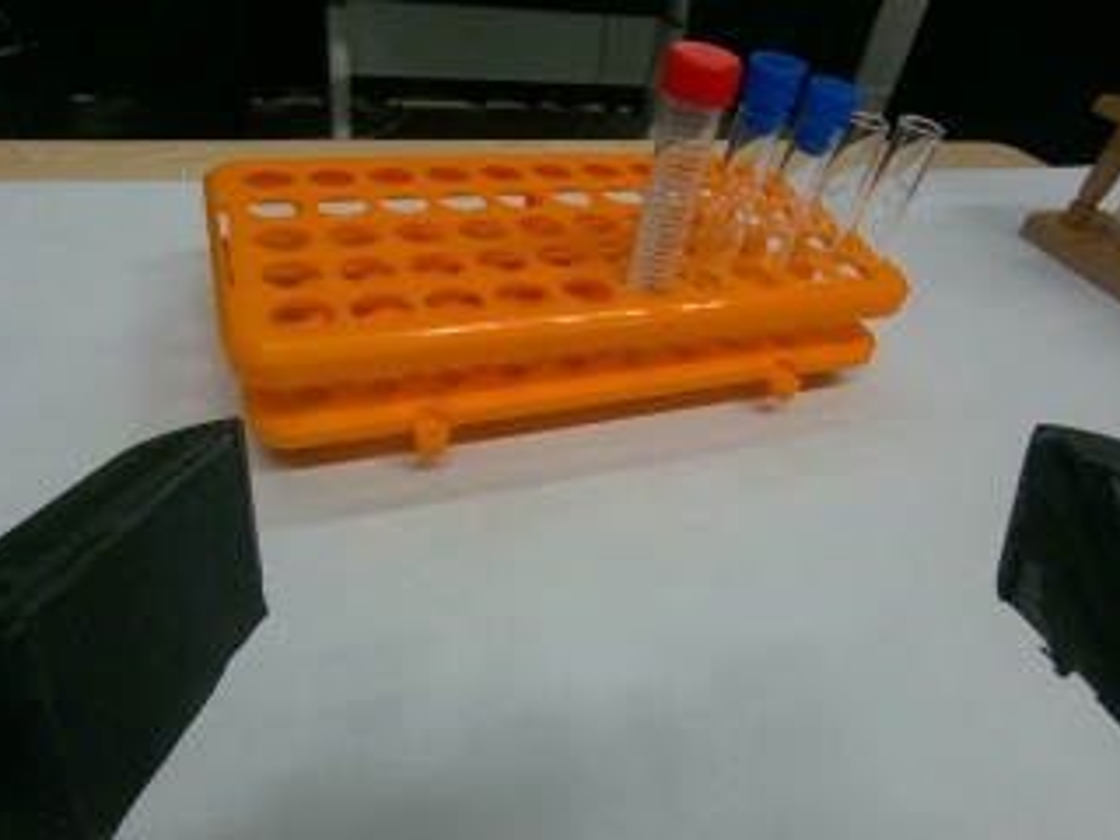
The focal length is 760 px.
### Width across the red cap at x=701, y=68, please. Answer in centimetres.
2.1 cm

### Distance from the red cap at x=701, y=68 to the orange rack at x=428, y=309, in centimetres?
10.3 cm

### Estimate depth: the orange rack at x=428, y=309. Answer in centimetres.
23.1 cm

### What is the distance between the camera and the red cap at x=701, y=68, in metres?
0.204 m

